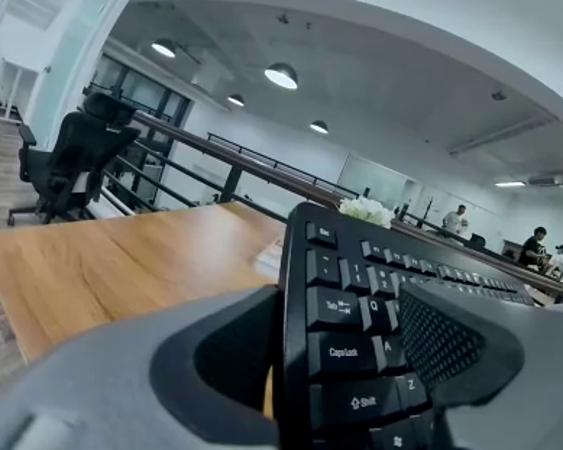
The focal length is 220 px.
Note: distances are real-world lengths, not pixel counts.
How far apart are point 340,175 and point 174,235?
578.4 centimetres

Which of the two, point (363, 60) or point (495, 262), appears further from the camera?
point (363, 60)

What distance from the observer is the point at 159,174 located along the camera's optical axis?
22.837ft

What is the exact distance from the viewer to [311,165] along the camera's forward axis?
19.836 ft

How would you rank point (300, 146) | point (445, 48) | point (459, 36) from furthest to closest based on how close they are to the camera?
point (300, 146) → point (445, 48) → point (459, 36)

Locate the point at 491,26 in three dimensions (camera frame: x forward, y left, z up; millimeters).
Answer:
(552, -1188, 1153)

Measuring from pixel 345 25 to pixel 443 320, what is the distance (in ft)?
11.858

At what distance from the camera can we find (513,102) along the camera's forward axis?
1748mm

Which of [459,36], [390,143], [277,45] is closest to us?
[459,36]

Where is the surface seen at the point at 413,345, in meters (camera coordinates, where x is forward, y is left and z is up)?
(0.079, -0.052, -0.055)

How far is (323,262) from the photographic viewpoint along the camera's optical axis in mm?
104

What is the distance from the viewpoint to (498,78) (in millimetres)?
737

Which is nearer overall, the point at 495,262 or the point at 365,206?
the point at 365,206

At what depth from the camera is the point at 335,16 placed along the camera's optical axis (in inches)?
40.36

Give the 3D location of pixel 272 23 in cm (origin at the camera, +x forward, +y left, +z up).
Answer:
(274.7, 34.8, 327.6)

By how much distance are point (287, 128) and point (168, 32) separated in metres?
3.782

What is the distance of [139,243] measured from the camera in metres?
0.517

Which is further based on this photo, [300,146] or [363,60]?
[300,146]

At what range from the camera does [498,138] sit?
2.729 m

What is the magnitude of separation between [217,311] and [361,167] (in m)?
6.195

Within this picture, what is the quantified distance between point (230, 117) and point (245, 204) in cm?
607.1

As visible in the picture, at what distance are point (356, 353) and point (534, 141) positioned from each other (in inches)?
203.37

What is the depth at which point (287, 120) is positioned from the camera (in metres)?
5.761
